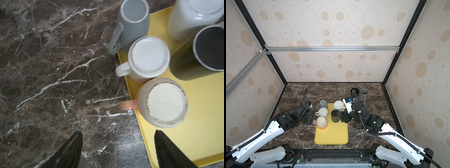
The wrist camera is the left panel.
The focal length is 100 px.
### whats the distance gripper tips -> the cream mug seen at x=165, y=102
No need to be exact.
106mm.

